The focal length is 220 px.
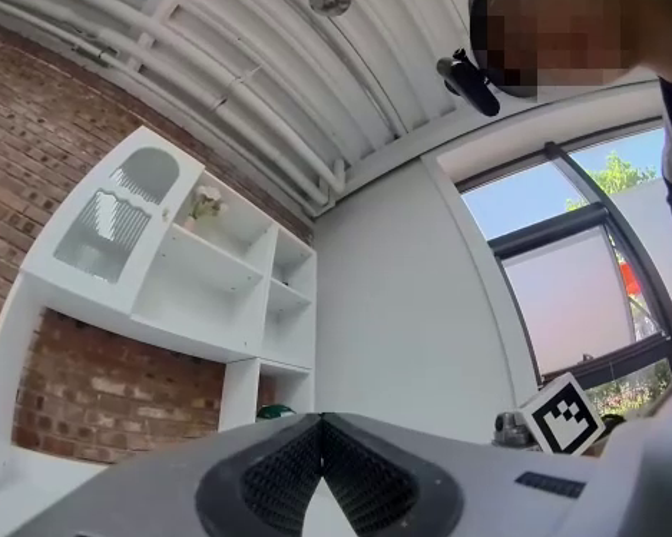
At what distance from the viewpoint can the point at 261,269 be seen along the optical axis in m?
0.889

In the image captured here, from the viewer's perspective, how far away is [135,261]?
448mm

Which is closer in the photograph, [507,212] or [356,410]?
[356,410]

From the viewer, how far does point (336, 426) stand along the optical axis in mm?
84

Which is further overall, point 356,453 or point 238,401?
point 238,401

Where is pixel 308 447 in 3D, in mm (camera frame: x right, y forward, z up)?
(-12, 79, -83)

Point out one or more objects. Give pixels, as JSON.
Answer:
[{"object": "window", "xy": [578, 294]}]

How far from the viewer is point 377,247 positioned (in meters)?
1.461

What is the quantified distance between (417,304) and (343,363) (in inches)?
21.01

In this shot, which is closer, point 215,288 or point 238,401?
point 238,401

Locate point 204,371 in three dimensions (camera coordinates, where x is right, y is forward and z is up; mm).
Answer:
(-556, 748, -423)

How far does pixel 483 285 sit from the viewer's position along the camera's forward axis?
948mm

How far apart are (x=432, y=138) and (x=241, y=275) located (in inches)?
66.68

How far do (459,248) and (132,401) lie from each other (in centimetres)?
161.8

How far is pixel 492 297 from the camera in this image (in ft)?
2.912

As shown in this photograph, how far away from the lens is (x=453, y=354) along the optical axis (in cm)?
87.1

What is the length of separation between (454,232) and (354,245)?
688 mm

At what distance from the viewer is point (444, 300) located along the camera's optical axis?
1027 mm
